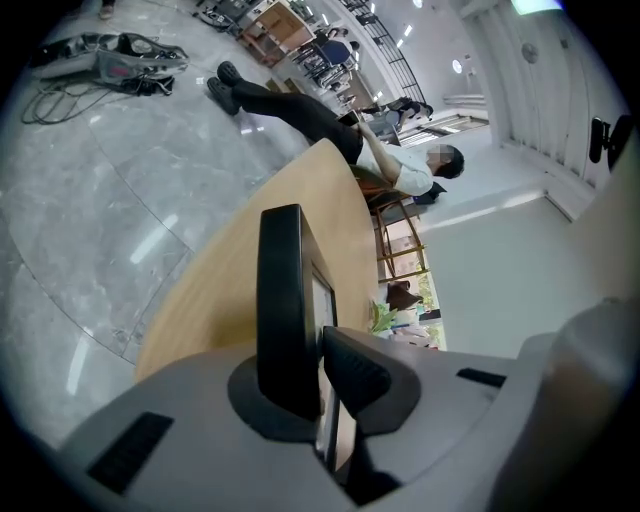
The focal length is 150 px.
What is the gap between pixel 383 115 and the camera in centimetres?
183.0

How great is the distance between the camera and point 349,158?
75.0 cm

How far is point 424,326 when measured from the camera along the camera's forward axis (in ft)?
3.28

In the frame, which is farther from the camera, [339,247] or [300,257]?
[339,247]

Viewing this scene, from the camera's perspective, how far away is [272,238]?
0.231 feet

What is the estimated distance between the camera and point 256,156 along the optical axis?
0.81 m

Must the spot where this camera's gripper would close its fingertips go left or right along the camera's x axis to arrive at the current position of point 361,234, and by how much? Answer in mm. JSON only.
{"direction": "right", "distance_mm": 141}

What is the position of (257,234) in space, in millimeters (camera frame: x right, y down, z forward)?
(-65, -18, 153)

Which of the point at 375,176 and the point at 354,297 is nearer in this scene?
the point at 354,297

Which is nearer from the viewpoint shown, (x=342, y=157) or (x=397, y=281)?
(x=342, y=157)

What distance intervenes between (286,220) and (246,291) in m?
0.09

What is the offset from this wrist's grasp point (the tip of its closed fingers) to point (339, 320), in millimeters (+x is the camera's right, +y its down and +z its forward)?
(27, 64, 136)

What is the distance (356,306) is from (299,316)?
293 millimetres

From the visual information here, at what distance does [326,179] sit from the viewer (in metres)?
0.37

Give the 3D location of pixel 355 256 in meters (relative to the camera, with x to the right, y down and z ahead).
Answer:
(0.098, 0.013, 0.401)

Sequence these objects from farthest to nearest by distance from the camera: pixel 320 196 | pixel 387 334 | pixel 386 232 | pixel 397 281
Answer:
pixel 386 232
pixel 397 281
pixel 387 334
pixel 320 196

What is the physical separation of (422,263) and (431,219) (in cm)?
77.0

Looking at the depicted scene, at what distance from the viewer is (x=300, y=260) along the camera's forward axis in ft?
0.23

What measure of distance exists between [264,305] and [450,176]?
1342 millimetres

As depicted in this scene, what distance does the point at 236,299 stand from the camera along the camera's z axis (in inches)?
4.55

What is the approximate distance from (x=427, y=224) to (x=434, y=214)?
140 mm

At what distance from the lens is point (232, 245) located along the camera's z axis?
12.6 centimetres

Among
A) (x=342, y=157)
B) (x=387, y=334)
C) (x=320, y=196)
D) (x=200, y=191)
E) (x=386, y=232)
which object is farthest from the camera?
(x=386, y=232)

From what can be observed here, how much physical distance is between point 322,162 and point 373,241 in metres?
0.43

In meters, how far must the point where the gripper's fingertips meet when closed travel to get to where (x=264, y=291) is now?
0.07

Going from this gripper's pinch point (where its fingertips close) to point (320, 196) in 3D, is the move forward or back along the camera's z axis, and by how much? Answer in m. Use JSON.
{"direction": "forward", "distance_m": 0.200}

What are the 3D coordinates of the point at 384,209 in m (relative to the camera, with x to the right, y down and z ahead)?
(0.657, -0.425, 1.425)
